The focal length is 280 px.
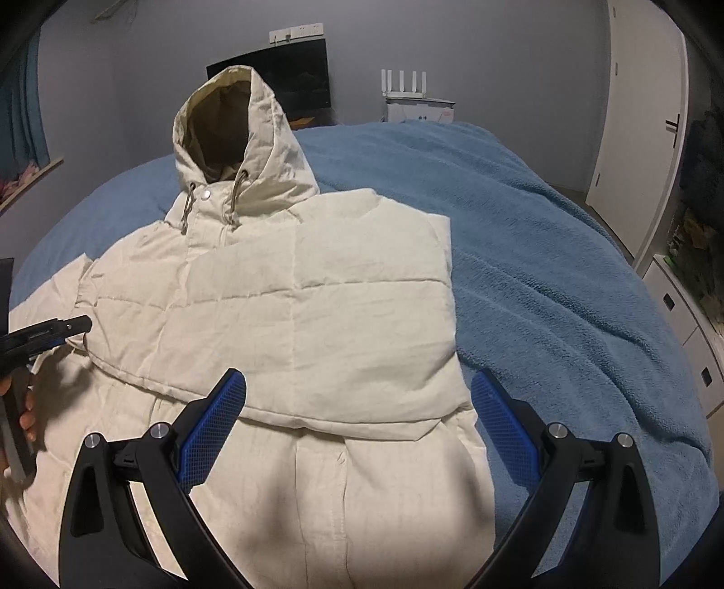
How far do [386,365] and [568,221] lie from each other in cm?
32.9

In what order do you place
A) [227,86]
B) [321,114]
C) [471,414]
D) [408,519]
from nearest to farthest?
[408,519], [471,414], [227,86], [321,114]

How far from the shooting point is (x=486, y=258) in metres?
0.291

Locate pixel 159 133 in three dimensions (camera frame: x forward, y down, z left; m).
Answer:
(1.434, -1.211, 1.501)

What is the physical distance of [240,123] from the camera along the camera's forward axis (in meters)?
0.423

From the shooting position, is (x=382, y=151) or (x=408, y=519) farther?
(x=382, y=151)

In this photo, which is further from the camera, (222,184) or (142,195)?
(142,195)

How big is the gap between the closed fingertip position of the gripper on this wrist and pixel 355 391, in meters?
0.059

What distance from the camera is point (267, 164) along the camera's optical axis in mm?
318

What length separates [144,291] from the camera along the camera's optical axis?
0.948 feet

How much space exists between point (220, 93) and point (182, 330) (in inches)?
16.75

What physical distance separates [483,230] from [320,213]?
0.202 metres

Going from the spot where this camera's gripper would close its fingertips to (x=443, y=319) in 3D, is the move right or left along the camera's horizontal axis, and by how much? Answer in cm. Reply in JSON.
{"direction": "right", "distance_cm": 6.0}

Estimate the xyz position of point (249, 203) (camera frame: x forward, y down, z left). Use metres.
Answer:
(0.331, -0.119, 0.143)

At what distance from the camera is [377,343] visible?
0.194 meters

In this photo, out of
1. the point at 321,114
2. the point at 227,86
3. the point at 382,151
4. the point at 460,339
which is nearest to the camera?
the point at 460,339

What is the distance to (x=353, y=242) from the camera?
0.866 ft

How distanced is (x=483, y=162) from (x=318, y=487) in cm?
53.1

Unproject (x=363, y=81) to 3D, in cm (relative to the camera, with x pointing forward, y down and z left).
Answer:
(124.7, -120.4, -2.4)

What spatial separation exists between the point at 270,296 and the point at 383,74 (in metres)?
1.588

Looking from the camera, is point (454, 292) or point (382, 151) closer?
point (454, 292)

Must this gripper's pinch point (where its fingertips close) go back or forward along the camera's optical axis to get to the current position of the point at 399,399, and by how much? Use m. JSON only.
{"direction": "forward", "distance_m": 0.046}

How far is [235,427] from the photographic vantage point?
17.5cm

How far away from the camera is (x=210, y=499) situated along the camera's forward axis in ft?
0.435

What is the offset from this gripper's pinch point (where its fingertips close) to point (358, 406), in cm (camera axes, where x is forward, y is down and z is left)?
(4.7, 3.7, 0.2)

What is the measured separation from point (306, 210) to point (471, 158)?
33.9cm

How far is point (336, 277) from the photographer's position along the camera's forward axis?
233 millimetres
